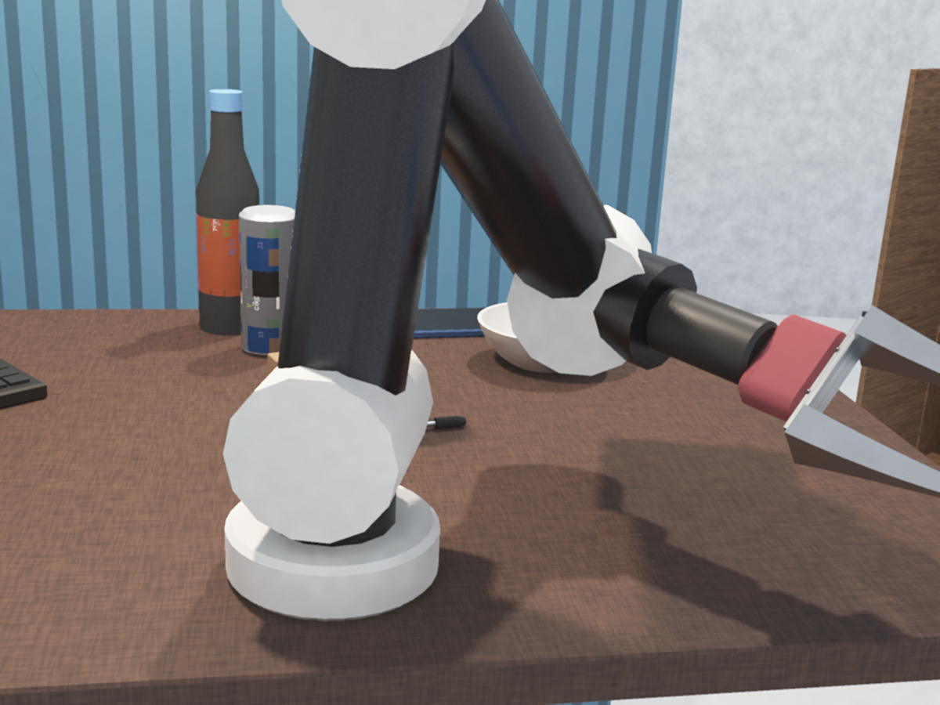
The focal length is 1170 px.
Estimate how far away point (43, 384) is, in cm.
95.6
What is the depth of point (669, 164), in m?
4.485
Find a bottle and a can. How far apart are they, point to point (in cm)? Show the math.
Bottle: pixel (221, 215), depth ≈ 110.1 cm
Can: pixel (263, 275), depth ≈ 105.4 cm
Difference in the image plane ≈ 7.6 cm
Depth difference = 110.1 − 105.4 = 4.7 cm
Total distance = √(difference in the image plane² + depth difference²) = √(7.6² + 4.7²) = 8.9 cm
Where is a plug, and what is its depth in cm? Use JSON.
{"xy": [447, 422], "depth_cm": 93.6}
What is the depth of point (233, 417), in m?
0.639
